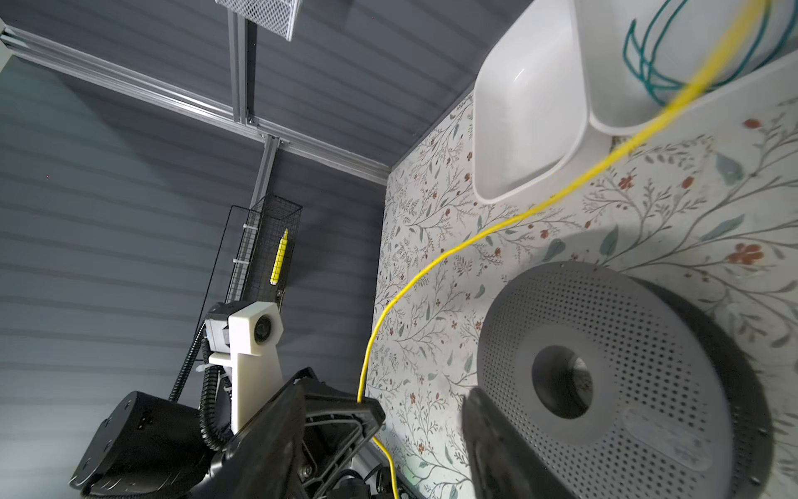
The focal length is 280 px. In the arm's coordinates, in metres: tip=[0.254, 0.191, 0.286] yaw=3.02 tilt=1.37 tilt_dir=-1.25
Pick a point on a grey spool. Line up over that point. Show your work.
Grey spool: pixel (655, 427)
Going straight down, the gripper lands at: (690, 423)
Gap right in the image ≈ -0.019 m
Gap up in the image ≈ 0.000 m
Image right, in the arm's axes = (cos(yaw), sin(yaw)) = (cos(3.02), sin(3.02)) = (-0.993, 0.121)
Image up, in the arm's axes = (-sin(yaw), cos(yaw)) = (-0.121, -0.993)
Move = gap right × image right + gap up × image up = -0.019 × (-0.993, 0.121) + 0.000 × (-0.121, -0.993) = (0.019, -0.002) m
Goal = tip + move = (0.254, 0.191) + (0.019, -0.002) = (0.273, 0.189) m
Distance to move = √(0.019² + (-0.002)²) = 0.019 m
Lined up to begin with (within 0.02 m)? 0.019 < 0.02, so yes
